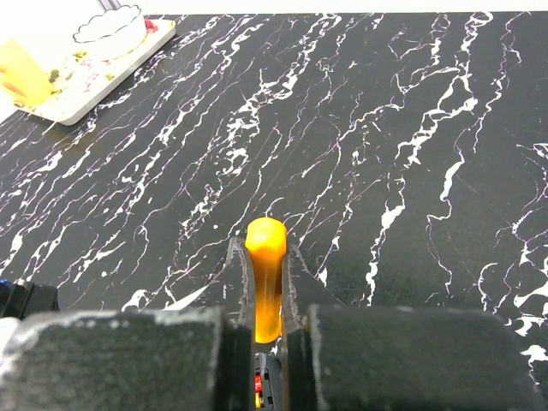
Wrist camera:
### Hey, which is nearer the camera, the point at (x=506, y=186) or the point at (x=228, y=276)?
point at (x=228, y=276)

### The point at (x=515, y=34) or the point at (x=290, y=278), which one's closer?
point at (x=290, y=278)

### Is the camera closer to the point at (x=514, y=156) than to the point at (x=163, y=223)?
Yes.

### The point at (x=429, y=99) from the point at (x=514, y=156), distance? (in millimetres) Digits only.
110

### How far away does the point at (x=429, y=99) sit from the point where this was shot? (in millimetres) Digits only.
368

